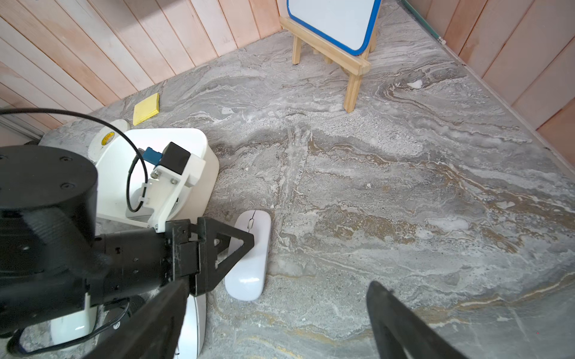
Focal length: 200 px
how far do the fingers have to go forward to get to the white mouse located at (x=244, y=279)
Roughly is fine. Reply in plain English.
5 inches ahead.
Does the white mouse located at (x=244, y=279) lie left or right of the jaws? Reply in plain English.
Confirmed: left.
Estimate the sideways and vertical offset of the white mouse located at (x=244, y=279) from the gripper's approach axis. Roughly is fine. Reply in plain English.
Shift 2 inches left and 6 inches down.
